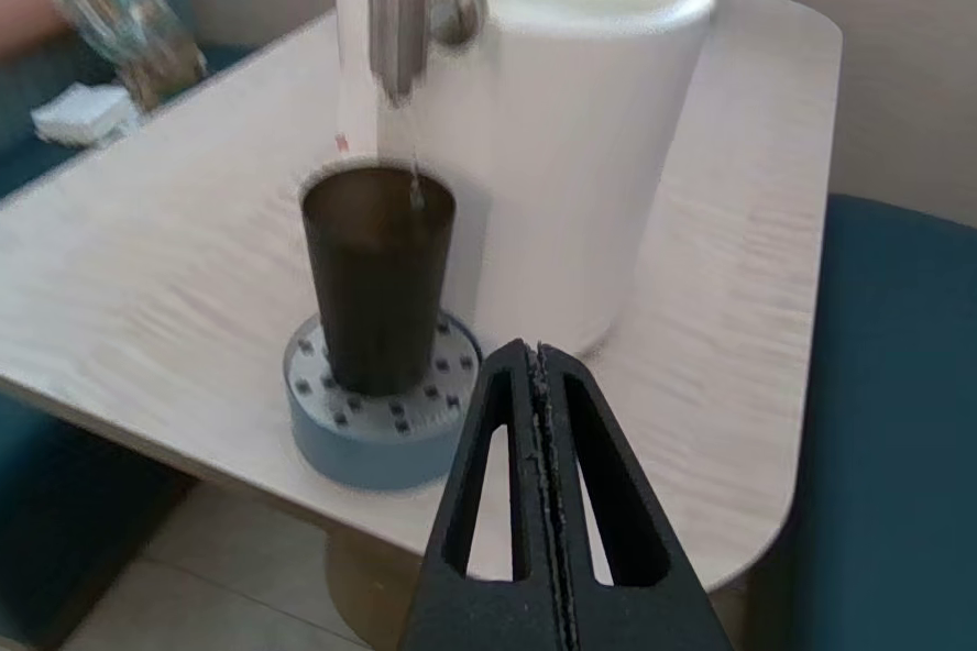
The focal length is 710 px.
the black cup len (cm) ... 12.5
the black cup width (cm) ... 6.5
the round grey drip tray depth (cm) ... 39.6
